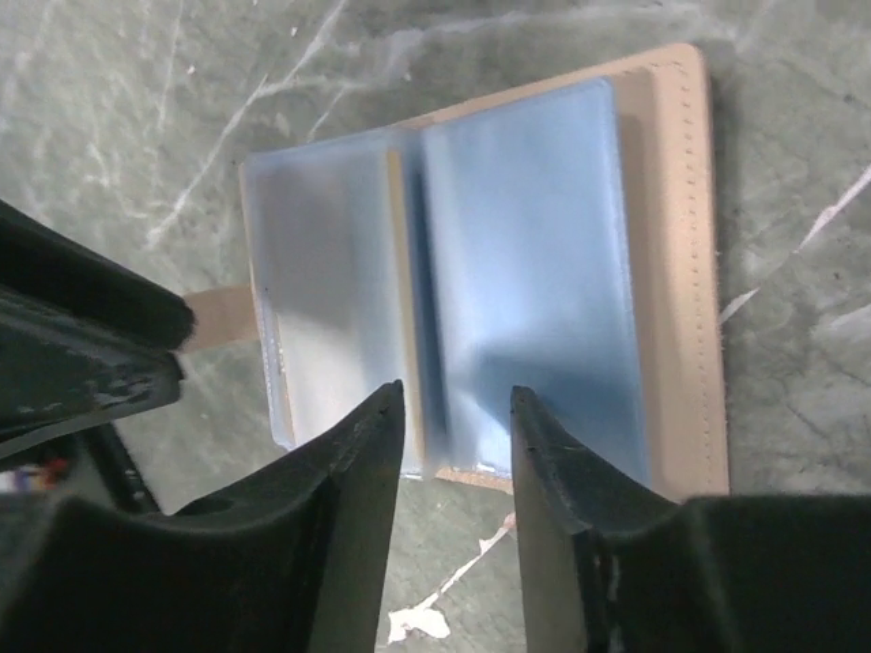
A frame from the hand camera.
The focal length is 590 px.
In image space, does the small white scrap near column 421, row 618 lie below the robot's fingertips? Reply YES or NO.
YES
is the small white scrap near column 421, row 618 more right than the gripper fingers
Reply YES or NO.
NO
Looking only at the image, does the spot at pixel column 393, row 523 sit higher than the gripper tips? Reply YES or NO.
NO
